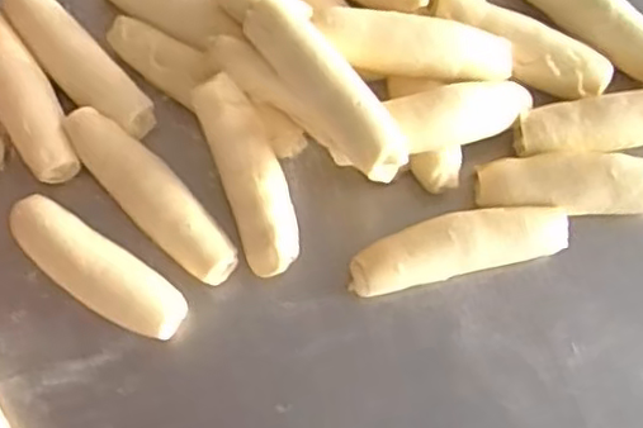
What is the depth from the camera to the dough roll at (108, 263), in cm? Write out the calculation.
Edges: (10, 211), (179, 327)
True size across the view ~ 10.1 cm
Size in pixels = sqrt((179 - 10)**2 + (327 - 211)**2) = 205 px
Focal length ~ 770 px
Distance from the camera = focal length * true size / size in pixels = 770 * 10.1 / 205 = 37.9 cm
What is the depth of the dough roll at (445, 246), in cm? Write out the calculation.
Edges: (348, 270), (569, 217)
True size across the view ~ 11.4 cm
Size in pixels = sqrt((569 - 348)**2 + (270 - 217)**2) = 227 px
Distance from the camera = focal length * true size / size in pixels = 770 * 11.4 / 227 = 38.7 cm
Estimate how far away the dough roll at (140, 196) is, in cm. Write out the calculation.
Edges: (75, 110), (228, 277)
True size across the view ~ 11.5 cm
Size in pixels = sqrt((228 - 75)**2 + (277 - 110)**2) = 226 px
Distance from the camera = focal length * true size / size in pixels = 770 * 11.5 / 226 = 39.2 cm
